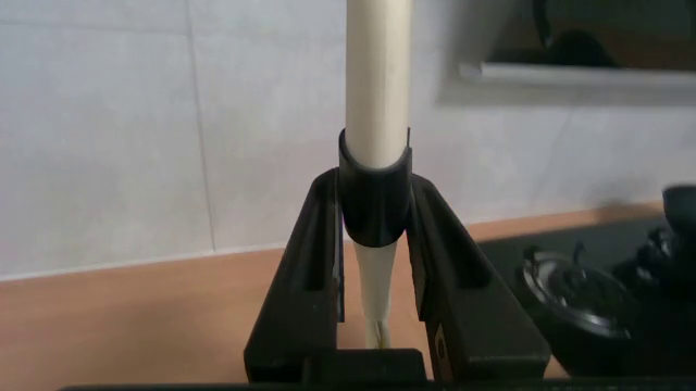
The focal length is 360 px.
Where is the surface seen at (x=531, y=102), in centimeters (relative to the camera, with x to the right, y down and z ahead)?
(41.1, -21.8, 78.2)

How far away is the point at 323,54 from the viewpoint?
57.1 centimetres

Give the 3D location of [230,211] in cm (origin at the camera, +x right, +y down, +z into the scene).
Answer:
(-21.9, 2.0, 66.9)

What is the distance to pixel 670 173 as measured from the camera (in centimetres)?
113.9

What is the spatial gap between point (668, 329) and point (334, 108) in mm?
748

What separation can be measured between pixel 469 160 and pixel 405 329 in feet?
1.394

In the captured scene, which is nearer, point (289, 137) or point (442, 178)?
point (289, 137)

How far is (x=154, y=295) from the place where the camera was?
1.844 feet

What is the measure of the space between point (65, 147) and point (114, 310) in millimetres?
252

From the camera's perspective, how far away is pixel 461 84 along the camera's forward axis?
689 mm

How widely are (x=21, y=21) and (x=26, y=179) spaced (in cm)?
22.6

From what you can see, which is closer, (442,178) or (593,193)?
(442,178)

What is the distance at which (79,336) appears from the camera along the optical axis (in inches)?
19.12

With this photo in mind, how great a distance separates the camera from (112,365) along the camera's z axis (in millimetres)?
458

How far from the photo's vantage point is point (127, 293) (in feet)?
1.831

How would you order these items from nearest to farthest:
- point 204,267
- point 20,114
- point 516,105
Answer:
point 20,114 → point 204,267 → point 516,105

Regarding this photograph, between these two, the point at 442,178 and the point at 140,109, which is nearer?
the point at 140,109

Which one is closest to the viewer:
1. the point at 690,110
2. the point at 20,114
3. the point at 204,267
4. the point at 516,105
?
the point at 20,114

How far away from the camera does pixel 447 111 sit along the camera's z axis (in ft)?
2.339

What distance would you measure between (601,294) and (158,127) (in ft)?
2.869

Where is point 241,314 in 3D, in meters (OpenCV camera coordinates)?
(-0.165, 0.180, 0.558)

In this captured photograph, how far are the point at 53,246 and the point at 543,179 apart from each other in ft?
3.576

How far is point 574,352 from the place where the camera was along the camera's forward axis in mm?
583
